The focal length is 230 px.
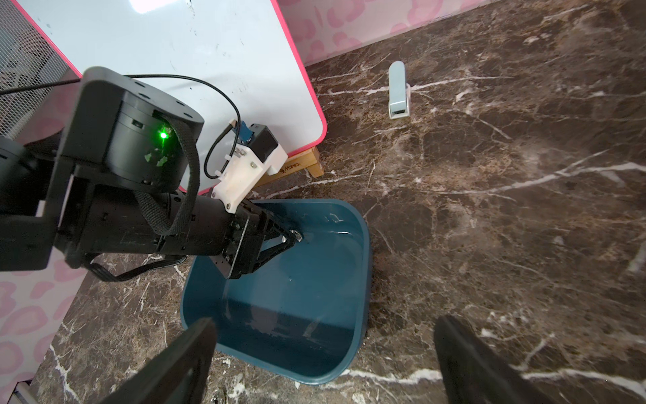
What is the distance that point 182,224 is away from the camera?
0.183 meters

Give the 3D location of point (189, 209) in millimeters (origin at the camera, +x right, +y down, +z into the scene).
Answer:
(-105, 5, 183)

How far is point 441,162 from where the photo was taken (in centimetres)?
28.8

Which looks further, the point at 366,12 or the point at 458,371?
the point at 366,12

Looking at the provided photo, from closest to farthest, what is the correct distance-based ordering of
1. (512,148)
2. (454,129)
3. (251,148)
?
(251,148)
(512,148)
(454,129)

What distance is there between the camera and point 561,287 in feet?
0.652

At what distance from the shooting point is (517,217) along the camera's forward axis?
232mm

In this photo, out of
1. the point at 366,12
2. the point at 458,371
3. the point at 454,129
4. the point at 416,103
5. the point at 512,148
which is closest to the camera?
the point at 458,371

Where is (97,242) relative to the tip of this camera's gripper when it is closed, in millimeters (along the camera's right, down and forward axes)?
(-160, -24, 66)

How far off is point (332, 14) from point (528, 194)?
44.5cm

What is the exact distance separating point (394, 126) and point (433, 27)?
19.6 cm

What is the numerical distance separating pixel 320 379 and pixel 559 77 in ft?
1.327

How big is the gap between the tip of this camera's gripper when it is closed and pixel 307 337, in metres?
0.201

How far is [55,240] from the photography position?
0.151m

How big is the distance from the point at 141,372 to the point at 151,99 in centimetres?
15.6

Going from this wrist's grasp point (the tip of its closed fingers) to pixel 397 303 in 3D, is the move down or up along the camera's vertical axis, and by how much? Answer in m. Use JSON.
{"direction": "down", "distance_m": 0.052}

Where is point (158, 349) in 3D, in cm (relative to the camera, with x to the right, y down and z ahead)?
(-26.2, 22.1, 36.5)

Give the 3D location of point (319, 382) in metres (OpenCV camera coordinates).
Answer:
(0.000, 0.140, 0.188)

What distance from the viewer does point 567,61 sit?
0.889 feet

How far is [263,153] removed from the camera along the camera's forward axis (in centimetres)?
24.5

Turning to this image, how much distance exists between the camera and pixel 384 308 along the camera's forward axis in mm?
250

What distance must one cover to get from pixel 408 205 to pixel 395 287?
0.309 feet

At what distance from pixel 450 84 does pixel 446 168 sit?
13.2cm

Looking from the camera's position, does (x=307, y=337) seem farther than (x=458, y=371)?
Yes

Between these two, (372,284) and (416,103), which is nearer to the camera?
(372,284)

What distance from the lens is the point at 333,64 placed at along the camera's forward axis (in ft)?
1.522

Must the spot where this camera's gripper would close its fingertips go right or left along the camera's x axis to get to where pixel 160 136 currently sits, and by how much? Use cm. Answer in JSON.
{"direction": "left", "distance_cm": 11.2}
